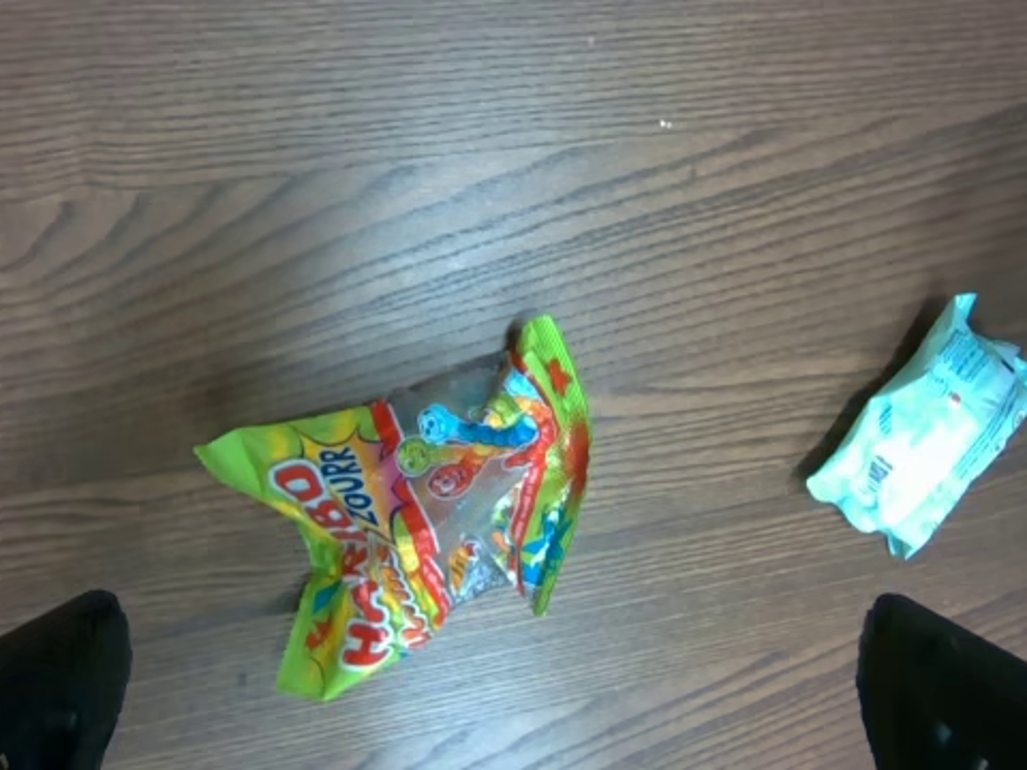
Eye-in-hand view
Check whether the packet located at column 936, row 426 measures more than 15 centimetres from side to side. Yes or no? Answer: no
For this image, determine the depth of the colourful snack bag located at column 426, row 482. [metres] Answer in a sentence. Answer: From the viewpoint of this photo, the colourful snack bag located at column 426, row 482 is 0.287 metres away.
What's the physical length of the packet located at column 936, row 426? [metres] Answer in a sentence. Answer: Along its longest axis, the packet located at column 936, row 426 measures 0.123 metres.
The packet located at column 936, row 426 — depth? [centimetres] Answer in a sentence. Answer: Measured from the camera, the packet located at column 936, row 426 is 35.4 centimetres away.
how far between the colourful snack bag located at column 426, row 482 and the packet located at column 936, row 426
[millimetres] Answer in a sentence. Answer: The colourful snack bag located at column 426, row 482 and the packet located at column 936, row 426 are 265 millimetres apart.
